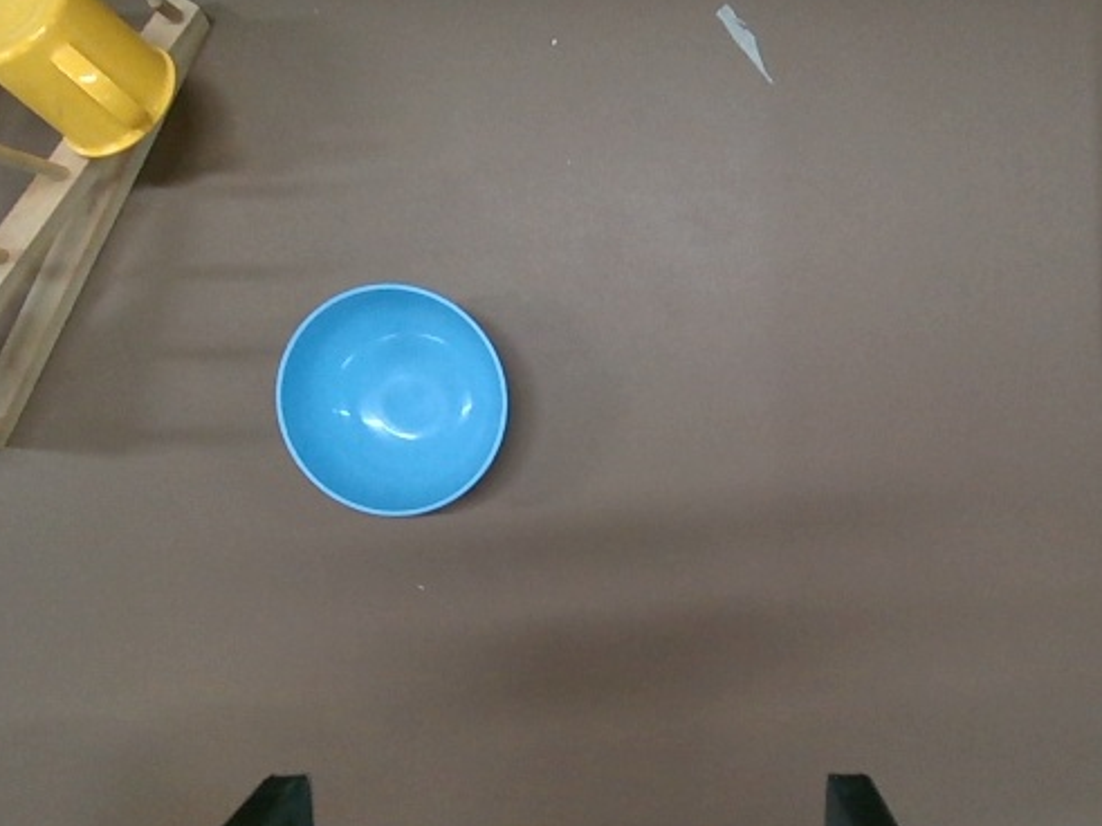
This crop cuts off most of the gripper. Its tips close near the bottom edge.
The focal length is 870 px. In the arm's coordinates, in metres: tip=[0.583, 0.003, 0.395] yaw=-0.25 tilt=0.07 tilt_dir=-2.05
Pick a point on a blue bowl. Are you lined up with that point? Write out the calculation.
Blue bowl: at (391, 400)
Spot straight below the gripper: (620, 467)
Offset right in the picture ≈ -0.141 m
Offset up in the picture ≈ 0.047 m
Picture right, in the arm's axes = (cos(yaw), sin(yaw)) = (cos(-0.25), sin(-0.25)) = (0.969, -0.247)
Picture up, in the arm's axes = (-sin(yaw), cos(yaw)) = (0.247, 0.969)
Move = offset right × picture right + offset up × picture up = -0.141 × (0.969, -0.247) + 0.047 × (0.247, 0.969) = (-0.125, 0.080) m
Target = tip + move = (0.583, 0.003) + (-0.125, 0.080) = (0.458, 0.083) m
Distance to move = √((-0.125)² + 0.080²) = 0.148 m
Lined up (within 0.02 m)? 0.148 ≥ 0.02, so no
